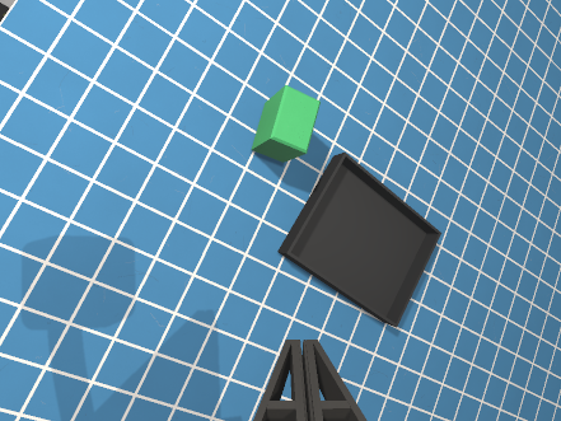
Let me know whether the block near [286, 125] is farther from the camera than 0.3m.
no
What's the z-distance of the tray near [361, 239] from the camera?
about 0.277m
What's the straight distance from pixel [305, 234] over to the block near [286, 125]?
about 0.082m
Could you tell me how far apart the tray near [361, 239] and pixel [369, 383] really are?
about 0.113m
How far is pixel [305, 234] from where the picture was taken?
about 0.259m
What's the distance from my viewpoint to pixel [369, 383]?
about 0.280m
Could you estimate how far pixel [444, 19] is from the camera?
about 0.323m
